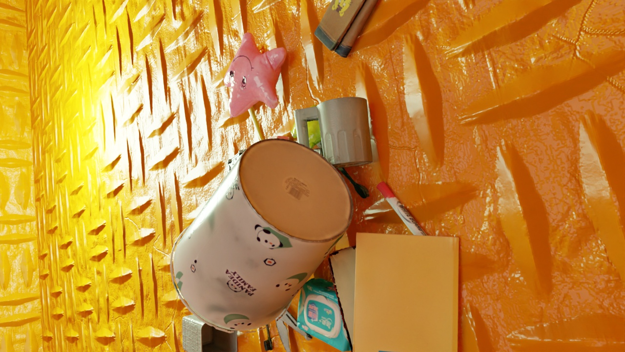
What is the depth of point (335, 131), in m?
0.695
